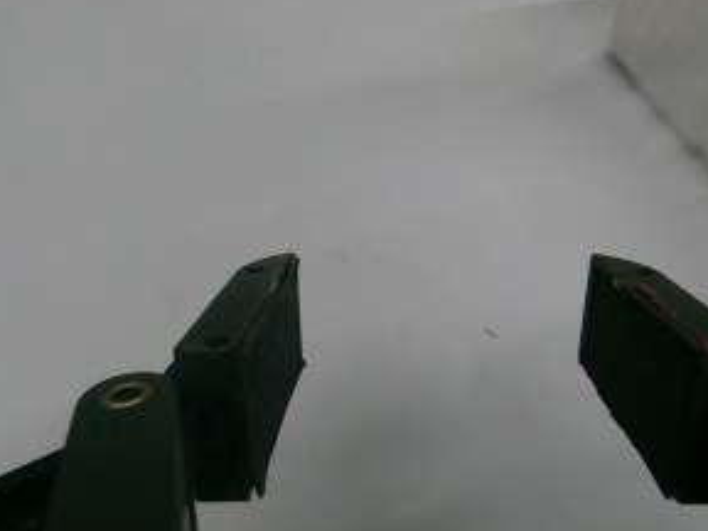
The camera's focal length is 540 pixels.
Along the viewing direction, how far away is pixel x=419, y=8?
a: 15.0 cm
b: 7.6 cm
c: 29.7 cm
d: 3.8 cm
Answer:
c
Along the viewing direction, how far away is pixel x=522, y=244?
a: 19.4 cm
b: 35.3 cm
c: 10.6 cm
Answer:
a
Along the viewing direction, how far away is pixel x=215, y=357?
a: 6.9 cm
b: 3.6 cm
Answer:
a
